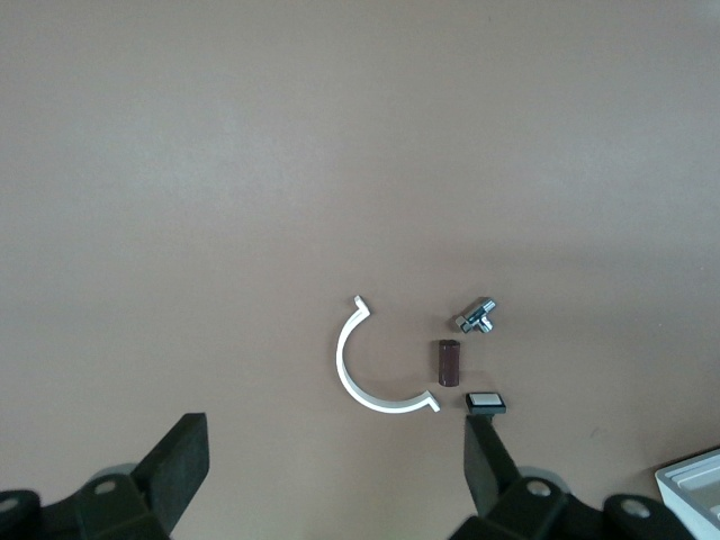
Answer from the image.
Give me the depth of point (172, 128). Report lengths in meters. Around 0.578 m.
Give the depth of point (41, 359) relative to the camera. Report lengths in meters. Roughly 0.631 m.
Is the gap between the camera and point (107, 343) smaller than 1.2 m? yep
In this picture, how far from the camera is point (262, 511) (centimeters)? Close to 67.0 cm.
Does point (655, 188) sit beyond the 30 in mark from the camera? nope
